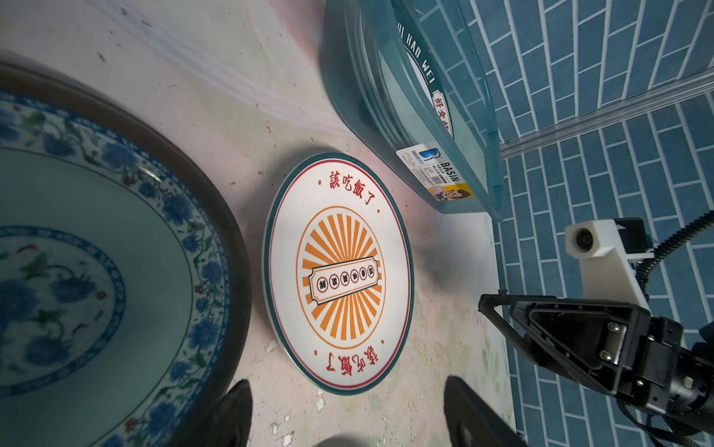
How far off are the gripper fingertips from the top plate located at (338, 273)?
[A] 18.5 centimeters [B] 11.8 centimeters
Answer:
[B]
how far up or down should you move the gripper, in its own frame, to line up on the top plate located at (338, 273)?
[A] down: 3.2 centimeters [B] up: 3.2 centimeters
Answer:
[A]
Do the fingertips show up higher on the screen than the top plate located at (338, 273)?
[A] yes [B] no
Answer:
[B]
